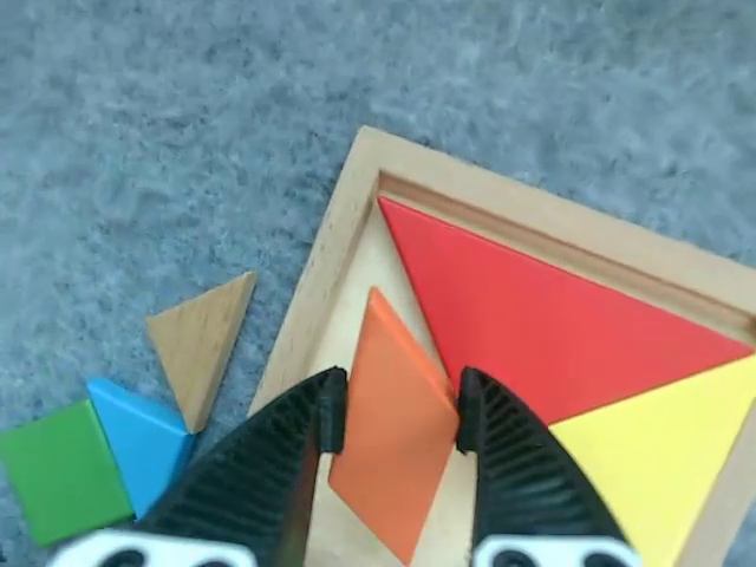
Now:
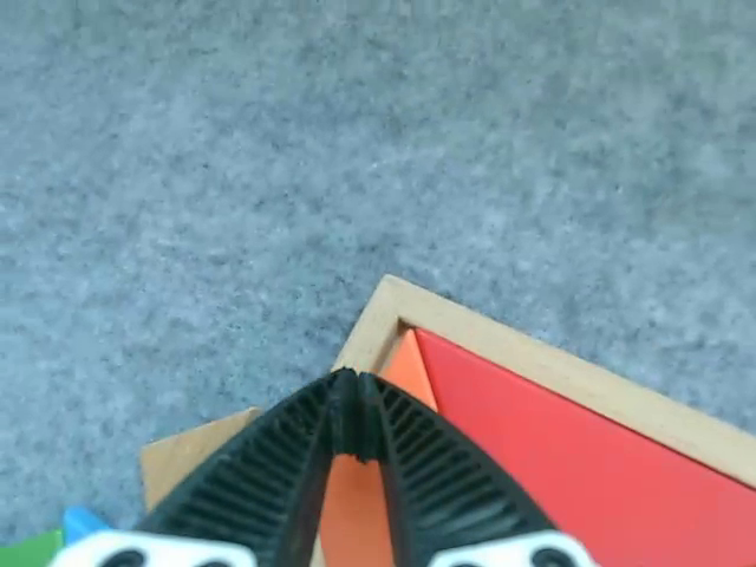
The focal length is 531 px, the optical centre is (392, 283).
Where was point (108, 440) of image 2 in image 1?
[108, 315]
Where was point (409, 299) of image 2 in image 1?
[388, 150]
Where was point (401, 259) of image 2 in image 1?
[373, 105]
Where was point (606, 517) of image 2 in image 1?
[581, 337]
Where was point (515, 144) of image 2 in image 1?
out of view
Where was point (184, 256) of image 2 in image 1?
[139, 121]
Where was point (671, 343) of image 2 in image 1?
[645, 172]
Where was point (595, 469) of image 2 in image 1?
[573, 297]
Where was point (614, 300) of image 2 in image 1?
[592, 133]
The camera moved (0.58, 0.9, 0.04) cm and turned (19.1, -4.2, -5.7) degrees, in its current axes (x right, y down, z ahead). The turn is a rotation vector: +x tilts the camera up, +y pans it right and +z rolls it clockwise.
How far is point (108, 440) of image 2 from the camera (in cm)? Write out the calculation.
In image 1: (108, 315)
Lens distortion: small
With the camera's turn undone = (108, 315) rotated by (-19.1, 4.2, 5.7) degrees = (128, 470)
Disparity in y = 470 - 440 = 30 px
Pixels from centre = 470 - 283 = 187 px
Depth = (focal length * move down - pixels from centre * move ahead) / disparity = (531 * 0.9 - 187 * 0.04) / 30 = (477.9 - 7.48) / 30 = 470.42 / 30 = 15.7 cm
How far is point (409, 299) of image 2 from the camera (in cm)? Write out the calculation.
In image 1: (388, 150)
Lens distortion: small
With the camera's turn undone = (388, 150) rotated by (-19.1, 4.2, 5.7) degrees = (431, 332)
Disparity in y = 332 - 299 = 33 px
Pixels from centre = 332 - 283 = 49 px
Depth = (focal length * move down - pixels from centre * move ahead) / disparity = (531 * 0.9 - 49 * 0.04) / 33 = (477.9 - 1.96) / 33 = 475.94 / 33 = 14.4 cm
